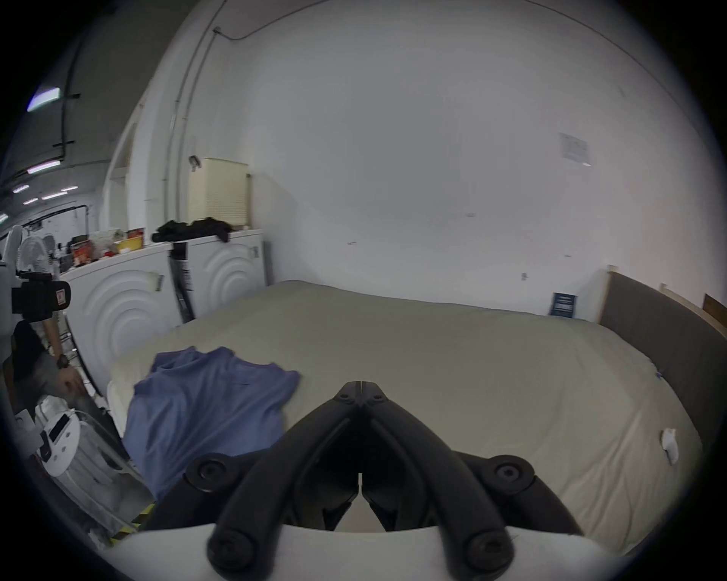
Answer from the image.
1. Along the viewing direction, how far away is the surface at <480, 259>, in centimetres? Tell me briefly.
Seen from the camera, the surface at <480, 259> lies at a depth of 101 centimetres.
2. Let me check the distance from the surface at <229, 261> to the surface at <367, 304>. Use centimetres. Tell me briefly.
A string stretched from the surface at <229, 261> to the surface at <367, 304> would measure 80 centimetres.
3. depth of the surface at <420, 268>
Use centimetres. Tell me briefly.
From the lens, the surface at <420, 268> is about 114 centimetres away.
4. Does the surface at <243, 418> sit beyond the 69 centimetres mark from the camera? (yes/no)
No.
